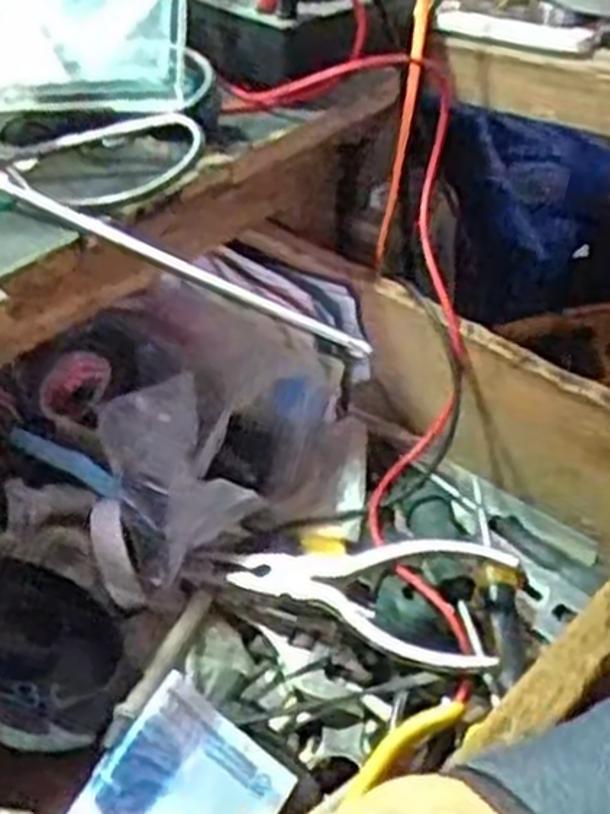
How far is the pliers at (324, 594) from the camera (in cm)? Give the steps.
Edges: (223, 579), (518, 562)
Physical size across the view ≈ 13.2 cm
Size in pixels = √((518 - 223)² + (579 - 562)²) = 295 px
Focal length ≈ 1090 px
Distance from the camera = focal length · physical size / size in pixels = 1090 · 13.2 / 295 = 48.8 cm
